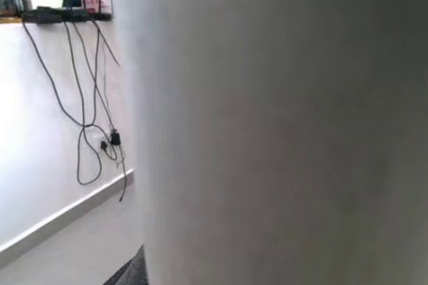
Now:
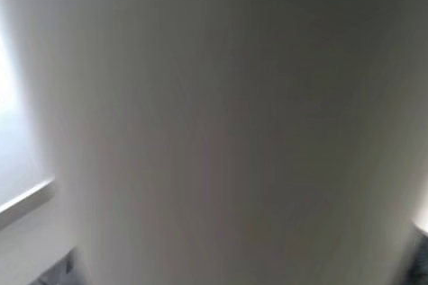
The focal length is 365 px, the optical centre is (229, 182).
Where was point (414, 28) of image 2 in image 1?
out of view
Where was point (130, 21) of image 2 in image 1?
out of view
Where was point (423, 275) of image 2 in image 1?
on the gripper
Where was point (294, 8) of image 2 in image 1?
out of view
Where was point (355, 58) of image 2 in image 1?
out of view
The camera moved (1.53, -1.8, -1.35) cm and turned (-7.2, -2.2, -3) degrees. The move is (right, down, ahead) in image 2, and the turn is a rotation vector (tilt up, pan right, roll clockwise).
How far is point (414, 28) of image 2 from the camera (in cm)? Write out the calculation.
Match in image 1: out of view, so can't triangulate
Estimated depth ≈ 3.6 cm
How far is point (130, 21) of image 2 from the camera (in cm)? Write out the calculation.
Match in image 1: out of view, so can't triangulate
Estimated depth ≈ 3.8 cm
